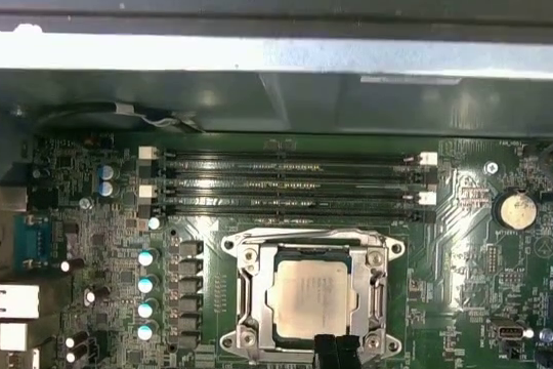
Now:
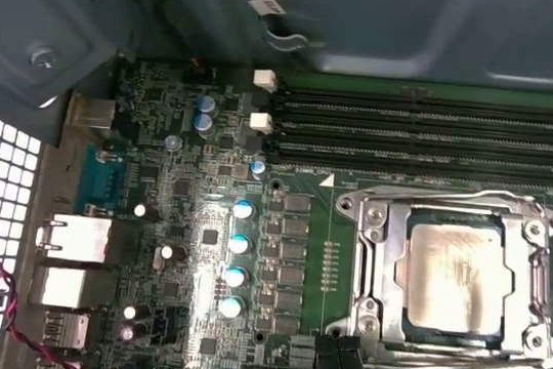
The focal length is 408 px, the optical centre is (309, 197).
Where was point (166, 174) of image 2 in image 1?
[85, 229]
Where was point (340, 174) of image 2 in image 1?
[223, 220]
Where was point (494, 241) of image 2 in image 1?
[342, 270]
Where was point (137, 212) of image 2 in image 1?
[63, 268]
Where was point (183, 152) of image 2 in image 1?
[96, 209]
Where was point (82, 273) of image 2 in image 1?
[24, 325]
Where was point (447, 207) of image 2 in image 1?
[307, 245]
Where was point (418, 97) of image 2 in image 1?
[282, 151]
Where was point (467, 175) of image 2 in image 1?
[326, 215]
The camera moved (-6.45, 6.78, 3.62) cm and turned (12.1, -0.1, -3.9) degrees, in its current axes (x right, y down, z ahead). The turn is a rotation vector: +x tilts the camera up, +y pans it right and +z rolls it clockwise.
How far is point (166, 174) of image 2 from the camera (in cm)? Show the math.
Match in image 1: (85, 229)
Lens distortion: small
With the camera's turn undone = (85, 229) rotated by (-12.1, 0.1, 3.9) degrees = (73, 302)
Parallax in y = 302 - 174 = 128 px
Pixels from centre = 302 - 197 = 105 px
Depth = (focal length * move down - pixels from centre * move ahead) / parallax = (408 * 6.78 - 105 * 3.62) / 128 = (2766.24 - 380.1) / 128 = 2386.14 / 128 = 18.6 cm
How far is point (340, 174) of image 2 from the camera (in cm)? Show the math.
Match in image 1: (223, 220)
Lens distortion: small
With the camera's turn undone = (223, 220) rotated by (-12.1, 0.1, 3.9) degrees = (216, 303)
Parallax in y = 303 - 174 = 129 px
Pixels from centre = 303 - 197 = 106 px
Depth = (focal length * move down - pixels from centre * move ahead) / parallax = (408 * 6.78 - 106 * 3.62) / 129 = (2766.24 - 383.72) / 129 = 2382.52 / 129 = 18.5 cm
